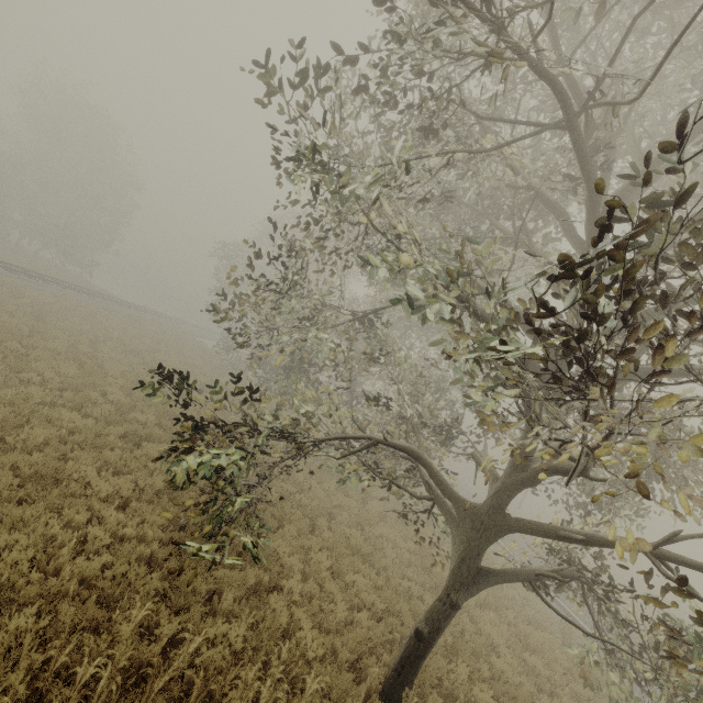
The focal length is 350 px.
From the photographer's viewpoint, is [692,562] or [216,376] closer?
[692,562]

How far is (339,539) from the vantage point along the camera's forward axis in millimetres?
9508

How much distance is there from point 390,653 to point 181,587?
15.3 ft

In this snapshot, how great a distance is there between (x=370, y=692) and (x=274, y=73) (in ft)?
31.3

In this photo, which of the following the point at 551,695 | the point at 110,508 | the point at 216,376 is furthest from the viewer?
the point at 216,376

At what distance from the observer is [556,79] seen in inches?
174

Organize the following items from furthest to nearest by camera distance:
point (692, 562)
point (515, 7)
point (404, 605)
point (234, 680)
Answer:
point (404, 605)
point (234, 680)
point (692, 562)
point (515, 7)

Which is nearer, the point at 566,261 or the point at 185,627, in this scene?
the point at 566,261

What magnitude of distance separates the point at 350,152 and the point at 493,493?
580 centimetres

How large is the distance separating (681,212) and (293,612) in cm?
1334

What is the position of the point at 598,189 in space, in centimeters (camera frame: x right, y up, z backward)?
(126, 83, -180)

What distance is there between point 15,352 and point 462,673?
51.4 feet

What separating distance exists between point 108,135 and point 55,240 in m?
11.4

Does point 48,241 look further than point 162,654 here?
Yes

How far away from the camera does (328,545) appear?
9.52 meters

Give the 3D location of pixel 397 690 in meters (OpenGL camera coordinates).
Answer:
(0.74, -5.49, -5.70)

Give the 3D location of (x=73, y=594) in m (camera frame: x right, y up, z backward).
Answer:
(-3.96, -3.46, -5.00)

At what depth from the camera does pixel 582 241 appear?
21.1 feet

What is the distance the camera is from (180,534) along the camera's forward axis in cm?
697

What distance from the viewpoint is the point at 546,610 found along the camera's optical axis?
44.4ft

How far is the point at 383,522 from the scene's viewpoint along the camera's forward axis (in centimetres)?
1395

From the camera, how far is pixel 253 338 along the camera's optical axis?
31328 millimetres
